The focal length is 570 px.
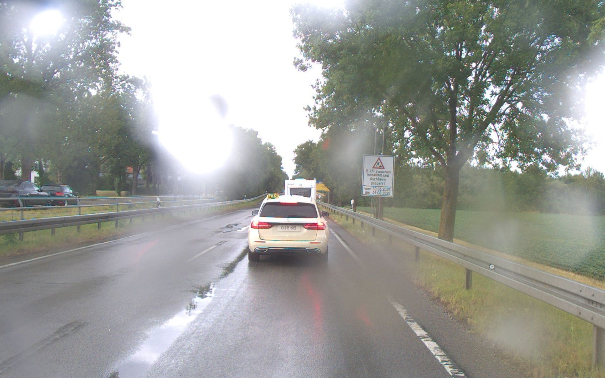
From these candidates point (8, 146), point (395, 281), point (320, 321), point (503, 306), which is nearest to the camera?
point (503, 306)

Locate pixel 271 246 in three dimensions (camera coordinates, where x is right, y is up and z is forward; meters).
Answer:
(-0.66, -1.16, 12.06)

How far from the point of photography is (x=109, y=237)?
19844 mm

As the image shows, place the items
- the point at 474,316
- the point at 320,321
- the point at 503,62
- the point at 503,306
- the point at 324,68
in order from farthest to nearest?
1. the point at 324,68
2. the point at 503,62
3. the point at 320,321
4. the point at 503,306
5. the point at 474,316

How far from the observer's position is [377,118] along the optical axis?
127 feet

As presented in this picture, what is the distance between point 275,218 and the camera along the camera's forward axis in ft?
39.8

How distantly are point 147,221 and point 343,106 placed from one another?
11.6 metres

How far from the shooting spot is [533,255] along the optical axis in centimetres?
2889

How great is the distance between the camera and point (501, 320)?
7.08m

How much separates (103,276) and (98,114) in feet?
185

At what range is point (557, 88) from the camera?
16.6 metres

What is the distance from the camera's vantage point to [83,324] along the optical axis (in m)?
6.65

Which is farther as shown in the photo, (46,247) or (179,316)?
(46,247)

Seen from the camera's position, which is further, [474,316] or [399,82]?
[399,82]

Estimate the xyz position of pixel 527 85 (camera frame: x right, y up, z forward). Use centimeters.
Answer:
(670, 293, 1676)

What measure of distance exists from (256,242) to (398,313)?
17.0 feet

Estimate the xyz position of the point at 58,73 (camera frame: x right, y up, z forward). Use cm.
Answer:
(-2282, 1028, 5389)

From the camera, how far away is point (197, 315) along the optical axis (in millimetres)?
7137

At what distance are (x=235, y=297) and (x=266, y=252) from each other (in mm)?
3522

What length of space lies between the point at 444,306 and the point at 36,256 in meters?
10.8

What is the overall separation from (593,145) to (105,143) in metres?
51.3

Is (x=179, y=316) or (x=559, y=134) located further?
(x=559, y=134)

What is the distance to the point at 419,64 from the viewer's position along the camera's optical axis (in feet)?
59.5
